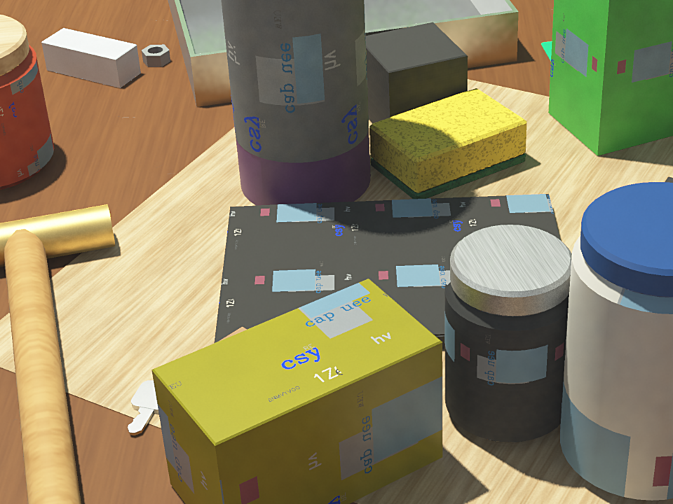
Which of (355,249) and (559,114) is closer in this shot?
(355,249)

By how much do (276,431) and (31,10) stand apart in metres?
0.663

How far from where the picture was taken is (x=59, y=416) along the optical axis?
2.240ft

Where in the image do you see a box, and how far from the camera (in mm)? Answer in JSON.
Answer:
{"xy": [305, 405], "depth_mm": 601}

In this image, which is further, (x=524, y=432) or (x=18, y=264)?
(x=18, y=264)

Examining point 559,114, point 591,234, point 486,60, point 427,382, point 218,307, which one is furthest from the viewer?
point 486,60

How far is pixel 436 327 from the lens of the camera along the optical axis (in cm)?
74.7

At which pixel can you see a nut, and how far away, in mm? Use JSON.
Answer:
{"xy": [155, 55], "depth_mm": 1043}

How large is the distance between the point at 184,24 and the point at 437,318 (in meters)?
0.375

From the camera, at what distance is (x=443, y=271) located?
790mm

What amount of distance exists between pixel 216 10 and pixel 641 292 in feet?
2.080

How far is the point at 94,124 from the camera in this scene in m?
0.978

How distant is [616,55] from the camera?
2.844 ft

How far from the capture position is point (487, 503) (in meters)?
0.649

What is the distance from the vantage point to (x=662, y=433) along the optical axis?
24.12 inches

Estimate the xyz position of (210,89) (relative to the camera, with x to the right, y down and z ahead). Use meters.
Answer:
(-0.093, -0.120, 0.986)

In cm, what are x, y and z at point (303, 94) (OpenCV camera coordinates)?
(-2.0, -9.6, 81.4)

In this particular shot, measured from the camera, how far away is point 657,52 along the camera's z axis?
87.9cm

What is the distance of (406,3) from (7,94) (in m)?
0.382
